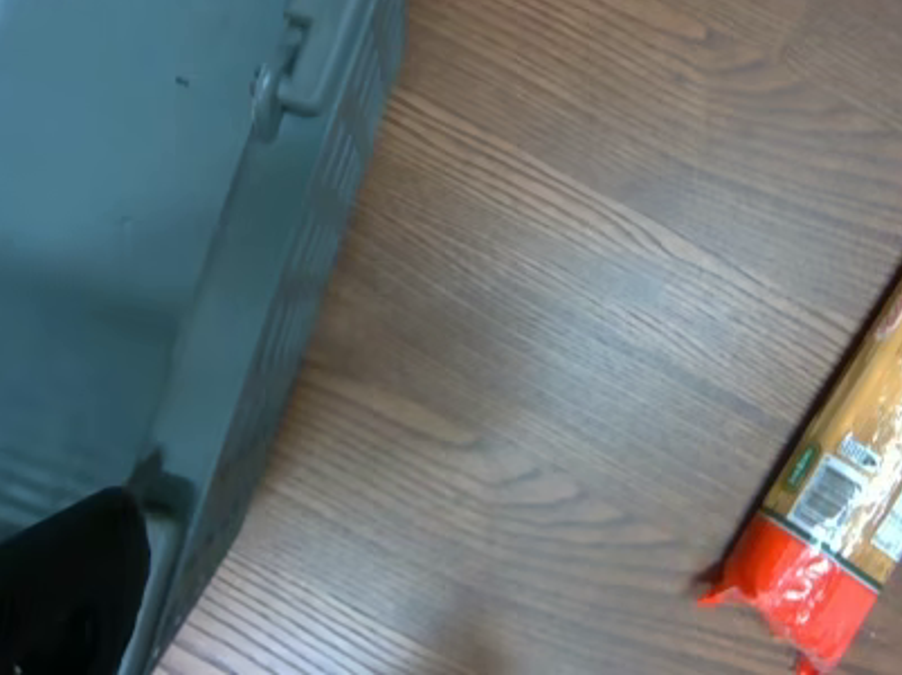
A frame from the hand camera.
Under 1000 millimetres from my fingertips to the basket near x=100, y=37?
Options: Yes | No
Yes
